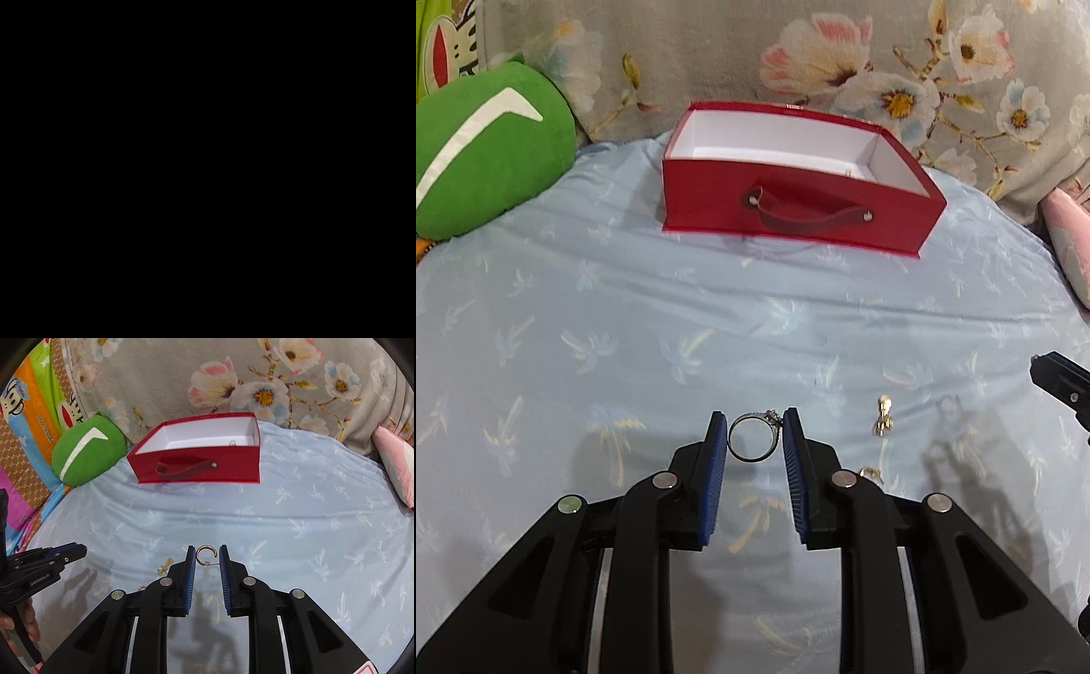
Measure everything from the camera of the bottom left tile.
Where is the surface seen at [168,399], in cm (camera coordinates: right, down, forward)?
(-14.4, -41.0, 46.9)

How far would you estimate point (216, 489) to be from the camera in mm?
345

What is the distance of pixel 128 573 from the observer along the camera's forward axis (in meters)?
0.217

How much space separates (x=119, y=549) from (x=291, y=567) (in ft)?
0.930

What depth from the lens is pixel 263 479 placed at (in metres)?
0.350

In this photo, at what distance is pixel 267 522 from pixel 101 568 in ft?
0.999

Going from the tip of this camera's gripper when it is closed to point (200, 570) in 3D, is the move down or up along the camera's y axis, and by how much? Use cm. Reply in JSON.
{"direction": "down", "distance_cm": 4.6}

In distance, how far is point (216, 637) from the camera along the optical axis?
142 mm

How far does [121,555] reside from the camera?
244mm

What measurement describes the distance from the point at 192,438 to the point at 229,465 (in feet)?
0.958

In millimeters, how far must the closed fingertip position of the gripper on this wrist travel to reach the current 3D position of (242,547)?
114

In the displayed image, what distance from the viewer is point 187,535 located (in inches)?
10.26

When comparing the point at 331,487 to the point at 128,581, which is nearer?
the point at 128,581

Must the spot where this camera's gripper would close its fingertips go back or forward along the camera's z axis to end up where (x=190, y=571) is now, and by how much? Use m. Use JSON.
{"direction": "back", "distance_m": 0.037}

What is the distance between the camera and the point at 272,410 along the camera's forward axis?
1.484 ft

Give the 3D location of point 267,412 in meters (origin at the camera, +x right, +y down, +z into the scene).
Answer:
(0.210, -0.351, 0.460)

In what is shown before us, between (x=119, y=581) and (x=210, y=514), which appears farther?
(x=210, y=514)

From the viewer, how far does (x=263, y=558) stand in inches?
8.30

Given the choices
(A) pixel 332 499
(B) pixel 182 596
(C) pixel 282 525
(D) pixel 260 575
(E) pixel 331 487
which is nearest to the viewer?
(B) pixel 182 596

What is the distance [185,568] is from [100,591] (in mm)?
212

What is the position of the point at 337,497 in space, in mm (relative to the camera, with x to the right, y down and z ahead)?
(293, -31, 276)

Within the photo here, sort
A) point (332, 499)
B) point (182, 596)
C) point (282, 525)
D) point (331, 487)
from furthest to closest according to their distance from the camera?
point (331, 487), point (332, 499), point (282, 525), point (182, 596)

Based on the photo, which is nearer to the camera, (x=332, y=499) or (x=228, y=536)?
(x=228, y=536)

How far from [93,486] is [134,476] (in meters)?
0.190

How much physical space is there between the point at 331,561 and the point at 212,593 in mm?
184

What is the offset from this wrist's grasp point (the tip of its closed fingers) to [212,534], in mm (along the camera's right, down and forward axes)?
(5, 0, 127)

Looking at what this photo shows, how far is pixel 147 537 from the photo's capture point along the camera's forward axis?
0.876 feet
